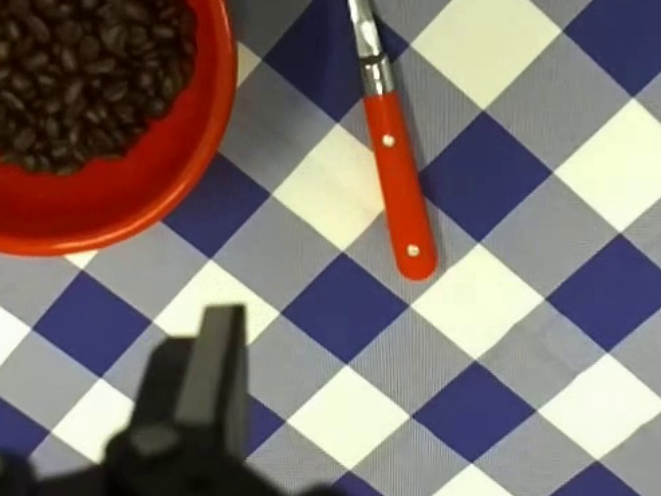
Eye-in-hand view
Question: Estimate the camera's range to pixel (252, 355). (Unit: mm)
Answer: 452 mm

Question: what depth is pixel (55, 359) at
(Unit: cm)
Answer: 46.1 cm

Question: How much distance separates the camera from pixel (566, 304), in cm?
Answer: 42.8 cm

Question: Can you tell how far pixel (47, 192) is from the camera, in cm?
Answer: 39.6 cm

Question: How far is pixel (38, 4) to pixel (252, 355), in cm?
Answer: 17.9 cm

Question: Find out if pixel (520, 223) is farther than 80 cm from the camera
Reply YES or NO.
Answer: NO

